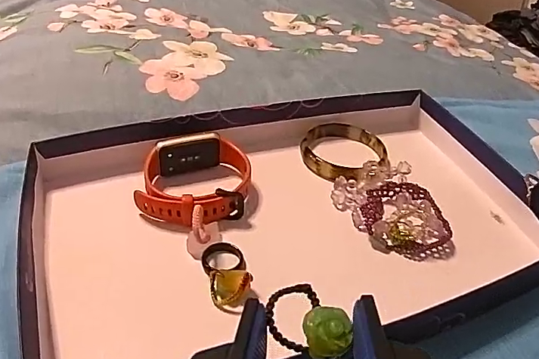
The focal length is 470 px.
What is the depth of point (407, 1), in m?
1.048
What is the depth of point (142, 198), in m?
0.251
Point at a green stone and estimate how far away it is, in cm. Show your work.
Position in the image: (324, 328)
Opposite edges: (321, 306), (335, 357)
Span in the image = √((335 - 321)² + (357 - 306)²) = 53 px
Physical span ≈ 1.5 cm
Distance = focal length · physical span / span in the image = 470 · 1.5 / 53 = 13.3 cm
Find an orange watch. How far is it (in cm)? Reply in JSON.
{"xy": [202, 151], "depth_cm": 28.9}
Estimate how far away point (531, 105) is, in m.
0.448
